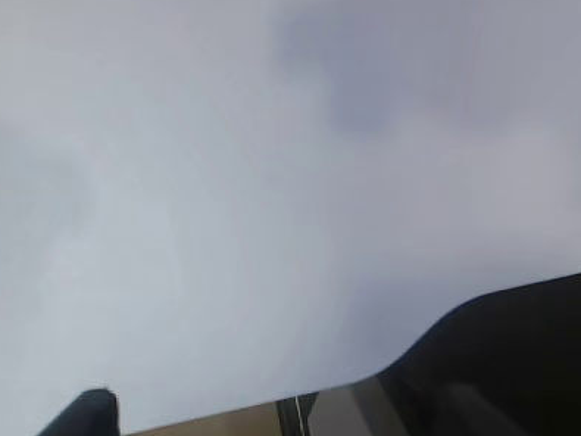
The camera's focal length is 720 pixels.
### Looking at this photo, what's the depth of the point at (146, 430)?
29.6 cm

### Give me the depth of the point at (122, 165).
28.5 cm

### Given 14 cm, is the point at (499, 398) nearer the camera than that? (yes/no)
no

### Find out if the point at (249, 223) is farther than 20 cm from the camera
(yes/no)
yes

### the depth at the point at (362, 251)?
29.3 cm

